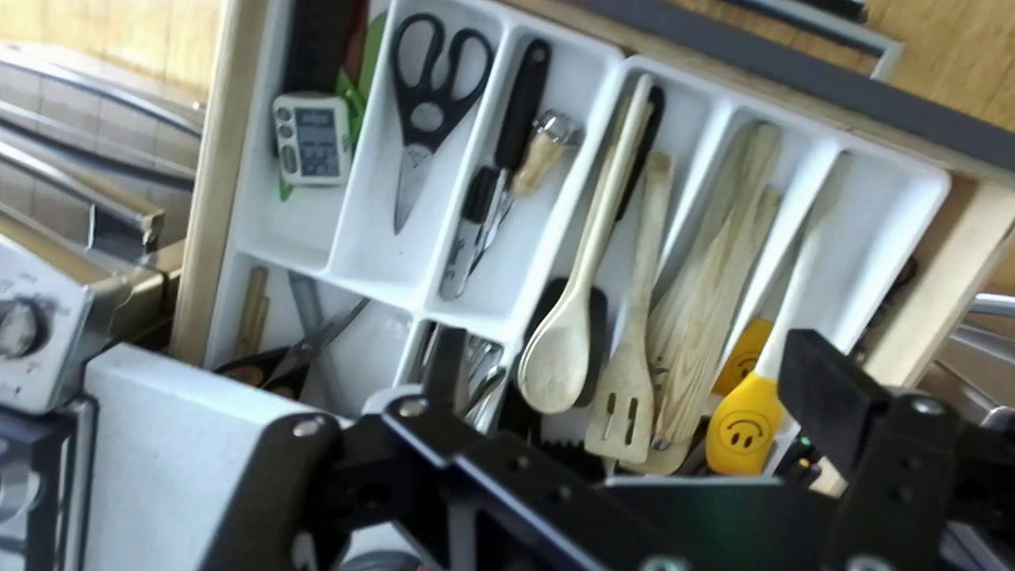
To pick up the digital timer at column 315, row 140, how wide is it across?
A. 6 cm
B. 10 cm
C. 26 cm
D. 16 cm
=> A
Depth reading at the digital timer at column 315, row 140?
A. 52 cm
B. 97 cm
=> A
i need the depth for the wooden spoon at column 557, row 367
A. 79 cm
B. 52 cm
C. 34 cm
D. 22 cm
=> B
